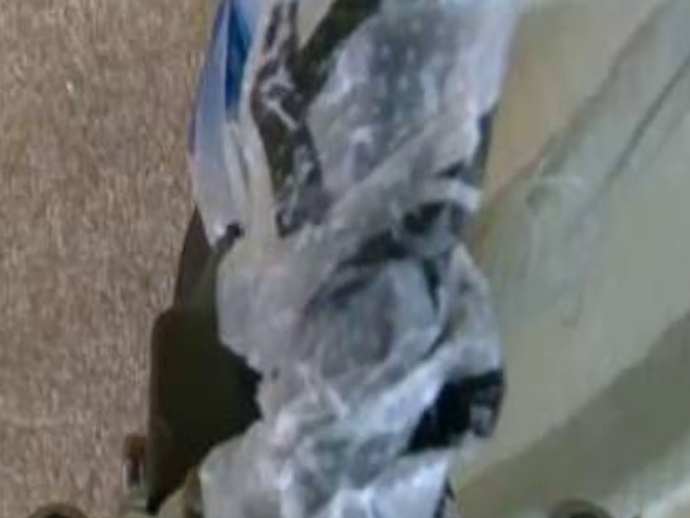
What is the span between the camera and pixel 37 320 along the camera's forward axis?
270mm

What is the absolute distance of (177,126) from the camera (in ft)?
0.96

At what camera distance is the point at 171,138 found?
0.955ft

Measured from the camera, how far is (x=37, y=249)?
0.896 ft

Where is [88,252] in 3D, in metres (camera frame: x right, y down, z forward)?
(-0.092, -0.002, 0.278)

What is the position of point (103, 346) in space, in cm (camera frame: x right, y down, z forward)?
(-8.6, 2.3, 27.6)

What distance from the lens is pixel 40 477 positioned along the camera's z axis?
265 mm

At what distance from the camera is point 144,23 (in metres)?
0.29

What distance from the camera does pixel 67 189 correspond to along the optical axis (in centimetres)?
27.8

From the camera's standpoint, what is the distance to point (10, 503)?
0.26 metres

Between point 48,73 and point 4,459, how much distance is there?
0.348 ft

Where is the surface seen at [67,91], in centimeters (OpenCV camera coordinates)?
(-10.1, -4.6, 28.3)

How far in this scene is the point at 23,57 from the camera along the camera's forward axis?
280 mm
